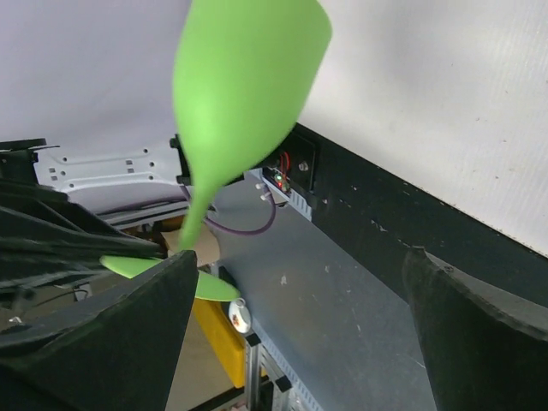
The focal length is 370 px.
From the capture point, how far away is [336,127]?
438 millimetres

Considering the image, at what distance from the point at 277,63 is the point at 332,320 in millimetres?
430

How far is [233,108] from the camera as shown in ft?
0.639

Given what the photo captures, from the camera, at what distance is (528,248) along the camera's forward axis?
0.270 metres

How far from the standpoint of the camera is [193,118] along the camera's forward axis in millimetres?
200

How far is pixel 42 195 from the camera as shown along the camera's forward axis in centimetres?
24.3

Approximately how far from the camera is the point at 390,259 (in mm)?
403

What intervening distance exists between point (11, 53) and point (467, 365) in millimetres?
758

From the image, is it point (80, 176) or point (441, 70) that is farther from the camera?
point (80, 176)

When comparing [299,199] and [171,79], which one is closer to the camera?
[299,199]

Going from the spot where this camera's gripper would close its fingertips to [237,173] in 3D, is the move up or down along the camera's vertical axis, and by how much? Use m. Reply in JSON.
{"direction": "up", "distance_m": 0.038}

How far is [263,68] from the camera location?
192 mm

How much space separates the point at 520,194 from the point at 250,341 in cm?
66.8

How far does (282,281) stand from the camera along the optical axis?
0.655 m

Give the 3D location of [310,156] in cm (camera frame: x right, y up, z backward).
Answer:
(4.9, 6.5, -48.9)

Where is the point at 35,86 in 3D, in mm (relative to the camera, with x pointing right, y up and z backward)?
(-406, 204, -665)

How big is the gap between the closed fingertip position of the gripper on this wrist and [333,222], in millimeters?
339

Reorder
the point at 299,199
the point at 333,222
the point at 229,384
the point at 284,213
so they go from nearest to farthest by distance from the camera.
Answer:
the point at 333,222 → the point at 299,199 → the point at 284,213 → the point at 229,384

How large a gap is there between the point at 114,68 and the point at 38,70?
0.116 metres

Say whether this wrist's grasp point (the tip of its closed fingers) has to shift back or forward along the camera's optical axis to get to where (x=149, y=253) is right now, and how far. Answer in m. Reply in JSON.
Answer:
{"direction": "forward", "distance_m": 0.067}

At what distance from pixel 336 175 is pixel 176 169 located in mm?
216

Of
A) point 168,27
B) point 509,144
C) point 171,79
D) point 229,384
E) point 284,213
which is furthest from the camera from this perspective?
point 229,384

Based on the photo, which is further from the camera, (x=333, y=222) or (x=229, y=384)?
(x=229, y=384)

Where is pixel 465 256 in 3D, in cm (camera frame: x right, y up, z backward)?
(17.4, -4.6, -32.0)

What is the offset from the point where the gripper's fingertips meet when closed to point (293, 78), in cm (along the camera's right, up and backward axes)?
(-0.1, 8.8, -5.1)

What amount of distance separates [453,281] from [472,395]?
0.094 ft

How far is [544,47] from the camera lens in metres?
0.234
